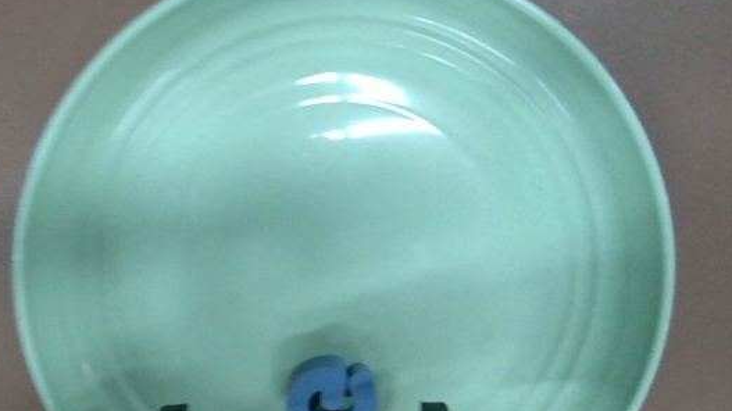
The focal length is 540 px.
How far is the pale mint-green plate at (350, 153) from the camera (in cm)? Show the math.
True span ≈ 19.3 cm
Edges: (32, 374), (642, 131)
Apparent span = √((642 - 32)² + (374 - 131)²) = 657 px
Distance = focal length × true span / apparent span = 540 × 19.3 / 657 = 15.9 cm
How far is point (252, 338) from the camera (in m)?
0.18
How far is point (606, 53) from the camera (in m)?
0.17
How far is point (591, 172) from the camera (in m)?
0.17
